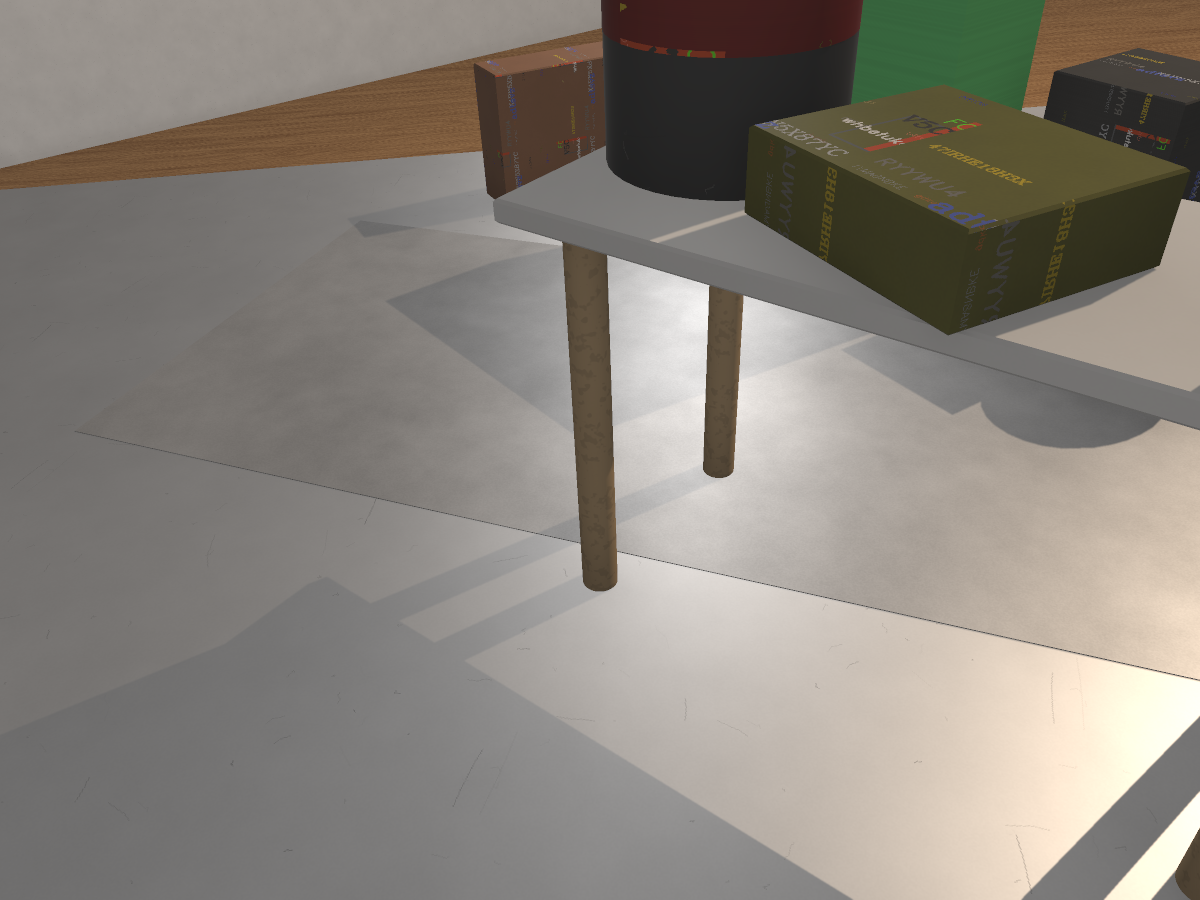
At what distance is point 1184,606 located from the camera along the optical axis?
0.355 meters

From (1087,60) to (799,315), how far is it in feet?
10.047

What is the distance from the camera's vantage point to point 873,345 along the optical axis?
1.673ft

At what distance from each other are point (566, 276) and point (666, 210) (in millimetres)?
37

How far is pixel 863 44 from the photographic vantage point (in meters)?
0.489

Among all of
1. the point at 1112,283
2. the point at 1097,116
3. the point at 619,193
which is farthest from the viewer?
the point at 1097,116

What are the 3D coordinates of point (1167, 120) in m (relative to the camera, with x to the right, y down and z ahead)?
(0.257, -0.149, 0.446)

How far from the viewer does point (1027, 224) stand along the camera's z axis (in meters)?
0.212

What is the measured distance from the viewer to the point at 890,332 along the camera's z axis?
234 mm

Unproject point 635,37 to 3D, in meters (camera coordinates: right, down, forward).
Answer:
(0.010, -0.114, 0.272)

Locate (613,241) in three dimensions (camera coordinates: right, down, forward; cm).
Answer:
(0.4, -5.8, 27.3)

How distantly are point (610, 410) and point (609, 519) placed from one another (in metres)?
0.045

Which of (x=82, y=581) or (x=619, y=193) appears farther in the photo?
(x=82, y=581)

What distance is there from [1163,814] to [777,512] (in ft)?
0.554

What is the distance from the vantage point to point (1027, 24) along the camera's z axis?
476 millimetres

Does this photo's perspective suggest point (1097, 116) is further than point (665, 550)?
Yes

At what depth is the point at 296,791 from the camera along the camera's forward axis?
30.5 centimetres

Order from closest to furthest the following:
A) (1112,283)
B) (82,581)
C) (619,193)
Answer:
(1112,283) < (619,193) < (82,581)

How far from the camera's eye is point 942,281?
0.216 m

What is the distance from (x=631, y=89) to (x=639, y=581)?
18.0 cm

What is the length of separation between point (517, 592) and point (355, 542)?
0.075m

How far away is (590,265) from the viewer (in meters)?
0.292
